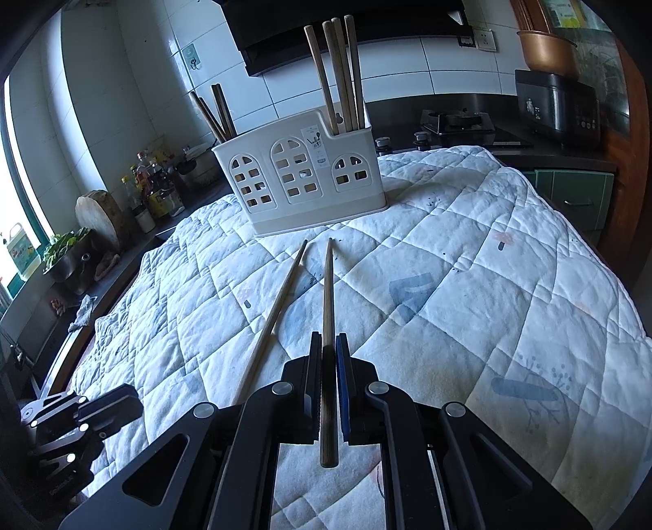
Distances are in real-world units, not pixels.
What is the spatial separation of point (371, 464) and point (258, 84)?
1.19 m

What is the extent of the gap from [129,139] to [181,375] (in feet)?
4.07

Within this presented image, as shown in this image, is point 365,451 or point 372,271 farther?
point 372,271

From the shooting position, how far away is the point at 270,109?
88.0cm

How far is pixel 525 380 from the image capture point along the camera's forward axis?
0.357 ft

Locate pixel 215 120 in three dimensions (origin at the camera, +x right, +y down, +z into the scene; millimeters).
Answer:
(-153, -221, 278)

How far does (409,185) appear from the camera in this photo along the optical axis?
341mm

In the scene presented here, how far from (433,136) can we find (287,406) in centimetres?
79.1

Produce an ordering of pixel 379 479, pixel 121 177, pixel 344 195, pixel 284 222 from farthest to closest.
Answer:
pixel 121 177, pixel 284 222, pixel 344 195, pixel 379 479

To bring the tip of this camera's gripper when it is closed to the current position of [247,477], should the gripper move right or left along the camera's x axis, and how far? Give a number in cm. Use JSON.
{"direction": "left", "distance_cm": 1.9}

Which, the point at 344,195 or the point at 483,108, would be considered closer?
the point at 344,195

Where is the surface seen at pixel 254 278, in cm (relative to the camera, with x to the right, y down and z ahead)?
(-7.9, 0.1, 27.4)

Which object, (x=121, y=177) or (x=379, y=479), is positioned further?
(x=121, y=177)

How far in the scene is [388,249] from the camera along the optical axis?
24.5cm

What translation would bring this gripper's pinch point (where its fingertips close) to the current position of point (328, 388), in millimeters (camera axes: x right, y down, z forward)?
(1, 12, -28)

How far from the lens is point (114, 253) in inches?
28.13

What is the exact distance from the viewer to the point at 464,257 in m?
0.20

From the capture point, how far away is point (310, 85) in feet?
2.62

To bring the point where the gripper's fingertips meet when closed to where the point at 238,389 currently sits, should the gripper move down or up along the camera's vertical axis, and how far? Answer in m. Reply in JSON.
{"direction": "down", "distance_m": 0.046}

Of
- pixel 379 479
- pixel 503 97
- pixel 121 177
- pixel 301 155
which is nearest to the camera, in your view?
pixel 379 479

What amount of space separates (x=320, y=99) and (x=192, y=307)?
96.2cm

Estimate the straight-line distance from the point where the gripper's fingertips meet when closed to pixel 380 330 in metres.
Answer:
0.06

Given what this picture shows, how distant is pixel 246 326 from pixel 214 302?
6.9 centimetres

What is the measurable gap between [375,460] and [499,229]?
0.24 m

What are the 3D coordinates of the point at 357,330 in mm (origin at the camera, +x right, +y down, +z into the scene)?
(25, 39, 184)

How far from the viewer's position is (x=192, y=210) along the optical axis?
0.76 metres

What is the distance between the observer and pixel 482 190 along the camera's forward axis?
10.91 inches
